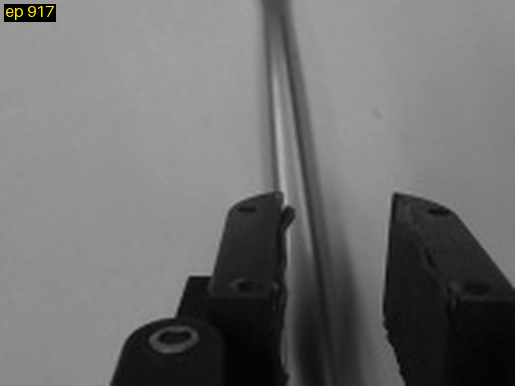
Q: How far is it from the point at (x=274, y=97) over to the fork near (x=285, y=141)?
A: ~9 mm
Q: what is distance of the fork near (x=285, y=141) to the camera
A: ~119 mm
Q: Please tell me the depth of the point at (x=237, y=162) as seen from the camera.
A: ~119 mm
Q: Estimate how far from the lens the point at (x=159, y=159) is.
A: ~120 mm
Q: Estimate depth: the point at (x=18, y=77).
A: ~139 mm
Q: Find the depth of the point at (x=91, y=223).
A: ~118 mm
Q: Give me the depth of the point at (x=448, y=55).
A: ~121 mm
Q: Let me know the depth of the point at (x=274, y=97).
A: ~120 mm
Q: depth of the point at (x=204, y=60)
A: ~124 mm
